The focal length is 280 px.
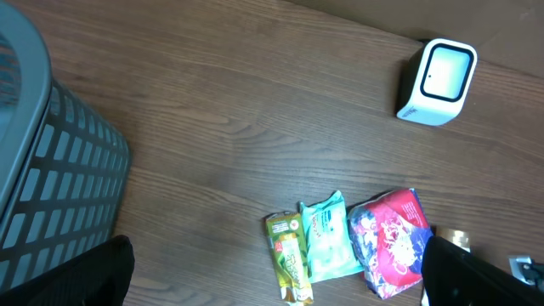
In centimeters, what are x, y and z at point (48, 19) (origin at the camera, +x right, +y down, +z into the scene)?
(-39.8, -23.9, 48.4)

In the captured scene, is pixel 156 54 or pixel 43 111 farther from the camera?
pixel 156 54

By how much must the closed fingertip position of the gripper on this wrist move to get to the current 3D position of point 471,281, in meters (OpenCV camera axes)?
(0.049, -0.002, -0.028)

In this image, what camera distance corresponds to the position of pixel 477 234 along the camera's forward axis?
48.3 centimetres

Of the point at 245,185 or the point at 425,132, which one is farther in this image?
the point at 425,132

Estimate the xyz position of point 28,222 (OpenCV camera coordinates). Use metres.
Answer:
(-0.198, 0.055, 0.221)

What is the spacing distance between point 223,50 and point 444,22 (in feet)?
1.293

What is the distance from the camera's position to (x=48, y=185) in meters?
0.235

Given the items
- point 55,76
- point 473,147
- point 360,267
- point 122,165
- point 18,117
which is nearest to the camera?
point 18,117

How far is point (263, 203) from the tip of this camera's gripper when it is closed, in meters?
0.371

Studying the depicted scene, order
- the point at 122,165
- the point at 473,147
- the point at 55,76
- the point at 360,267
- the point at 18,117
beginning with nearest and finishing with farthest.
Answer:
1. the point at 18,117
2. the point at 122,165
3. the point at 360,267
4. the point at 55,76
5. the point at 473,147

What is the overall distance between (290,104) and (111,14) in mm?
361

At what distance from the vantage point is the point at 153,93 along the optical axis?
0.478 meters

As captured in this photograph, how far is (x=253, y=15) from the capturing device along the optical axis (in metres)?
0.515

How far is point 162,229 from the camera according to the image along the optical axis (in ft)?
1.458

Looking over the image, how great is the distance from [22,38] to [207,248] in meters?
0.352

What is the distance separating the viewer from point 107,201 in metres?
0.370

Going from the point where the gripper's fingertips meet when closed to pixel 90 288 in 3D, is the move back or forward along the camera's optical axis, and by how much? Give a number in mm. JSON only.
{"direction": "back", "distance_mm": 21}

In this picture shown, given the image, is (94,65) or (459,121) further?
(459,121)

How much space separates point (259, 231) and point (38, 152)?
0.318m

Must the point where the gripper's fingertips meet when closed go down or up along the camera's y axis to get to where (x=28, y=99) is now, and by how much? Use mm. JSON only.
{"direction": "up", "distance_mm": 71}

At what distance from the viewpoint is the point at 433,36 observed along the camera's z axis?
51.2 cm

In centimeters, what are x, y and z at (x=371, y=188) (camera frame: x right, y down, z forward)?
(17.2, 5.9, 48.1)

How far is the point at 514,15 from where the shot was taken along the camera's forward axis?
0.434 m

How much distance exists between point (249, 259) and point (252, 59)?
0.348m

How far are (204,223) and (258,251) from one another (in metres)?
0.099

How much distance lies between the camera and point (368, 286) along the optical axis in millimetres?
426
